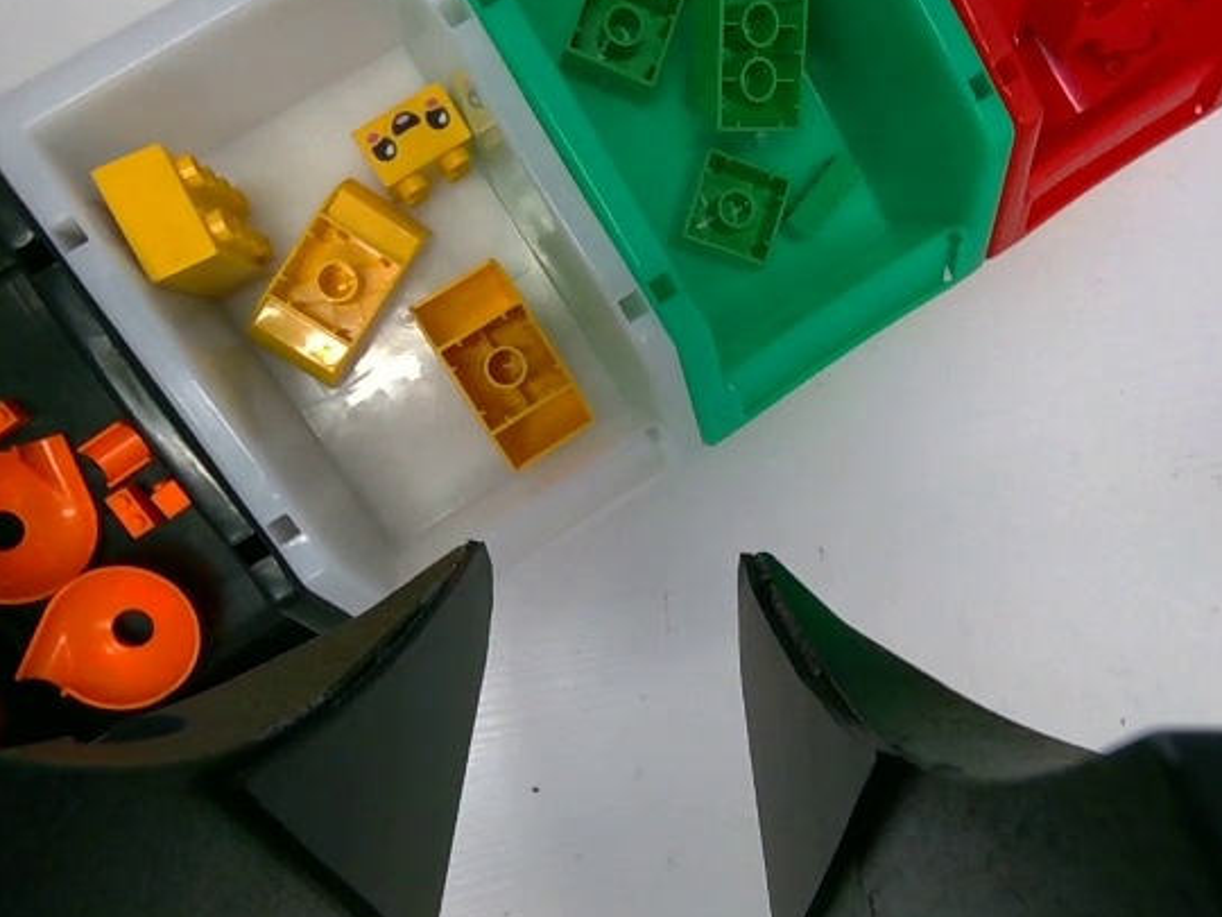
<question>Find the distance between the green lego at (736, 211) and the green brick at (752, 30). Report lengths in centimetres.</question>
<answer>5.8 centimetres</answer>
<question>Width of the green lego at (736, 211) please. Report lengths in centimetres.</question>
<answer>3.1 centimetres</answer>
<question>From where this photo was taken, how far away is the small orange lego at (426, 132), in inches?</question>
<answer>10.7 inches</answer>
